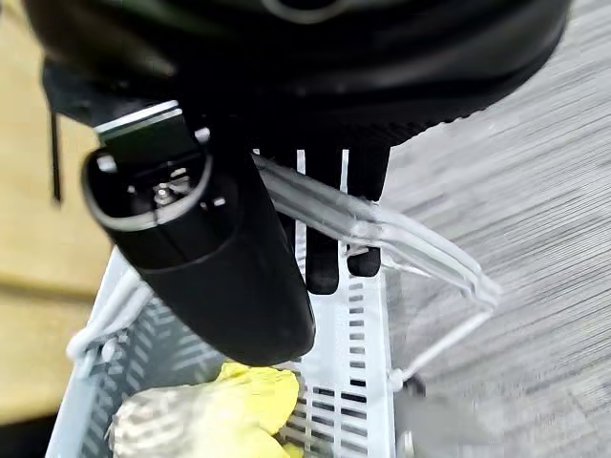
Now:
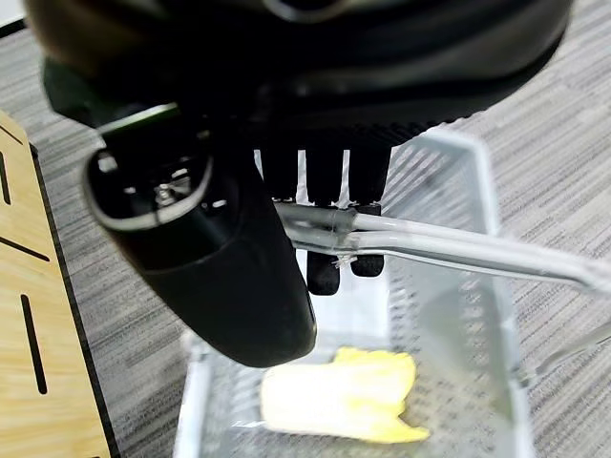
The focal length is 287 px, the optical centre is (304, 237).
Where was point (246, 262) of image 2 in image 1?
on the gripper
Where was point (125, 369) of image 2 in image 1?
hidden
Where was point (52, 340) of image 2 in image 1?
hidden
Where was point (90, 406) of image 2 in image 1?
hidden
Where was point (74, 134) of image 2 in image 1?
hidden
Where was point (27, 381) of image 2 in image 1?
hidden
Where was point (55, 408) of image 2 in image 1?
hidden
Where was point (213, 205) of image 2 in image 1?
on the gripper
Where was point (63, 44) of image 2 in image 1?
on the gripper
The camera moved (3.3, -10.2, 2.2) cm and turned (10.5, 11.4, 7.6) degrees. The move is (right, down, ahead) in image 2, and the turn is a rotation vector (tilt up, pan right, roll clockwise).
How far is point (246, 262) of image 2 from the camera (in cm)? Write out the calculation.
Same point in image 1: it moves with the camera, so can't triangulate
Depth by eye ≈ 6.0 cm
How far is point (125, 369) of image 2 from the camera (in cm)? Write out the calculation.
Same point in image 1: hidden, so can't triangulate
Depth by eye ≈ 61.0 cm
